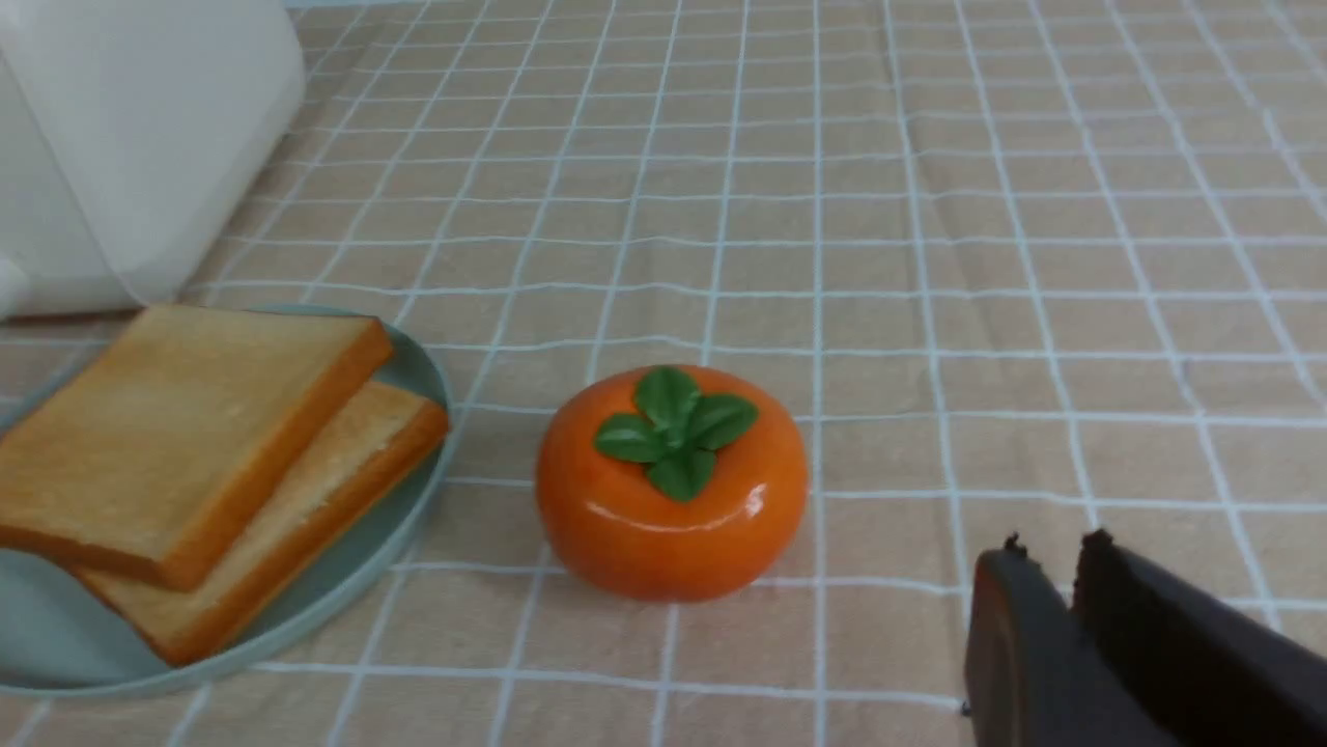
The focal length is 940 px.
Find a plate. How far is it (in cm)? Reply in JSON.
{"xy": [76, 655], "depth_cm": 30.1}
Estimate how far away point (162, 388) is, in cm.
34.6
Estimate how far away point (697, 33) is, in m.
0.644
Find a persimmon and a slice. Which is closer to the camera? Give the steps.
Persimmon: pixel (670, 478), depth ≈ 28.0 cm
Slice: pixel (389, 426), depth ≈ 33.0 cm
Comparison: 28.0 < 33.0
Closer: persimmon
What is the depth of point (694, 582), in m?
0.281
